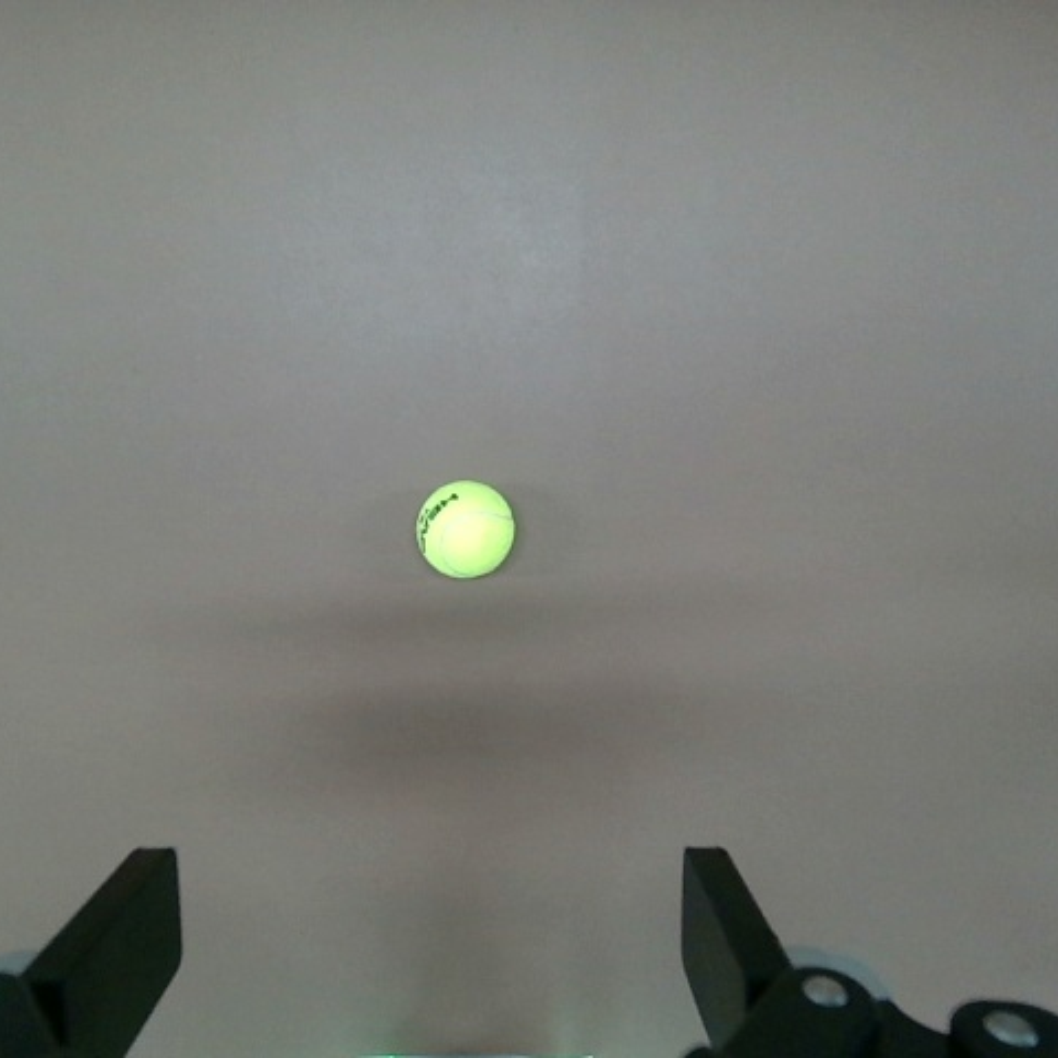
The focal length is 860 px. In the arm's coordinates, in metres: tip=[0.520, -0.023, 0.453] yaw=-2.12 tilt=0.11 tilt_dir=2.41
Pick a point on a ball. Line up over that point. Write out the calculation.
Ball: at (468, 519)
Where the gripper would land: (484, 512)
Gap right in the image ≈ -0.010 m
Gap up in the image ≈ -0.004 m
Image right, in the arm's axes = (cos(yaw), sin(yaw)) = (cos(-2.12), sin(-2.12)) = (-0.522, -0.853)
Image up, in the arm's axes = (-sin(yaw), cos(yaw)) = (0.853, -0.522)
Move = gap right × image right + gap up × image up = -0.010 × (-0.522, -0.853) + (-0.004) × (0.853, -0.522) = (0.002, 0.011) m
New position = tip + move = (0.520, -0.023) + (0.002, 0.011) = (0.522, -0.012) m
Length of the move = √(0.002² + 0.011²) = 0.011 m
Lined up already (within 0.02 m)? 0.011 < 0.02, so yes
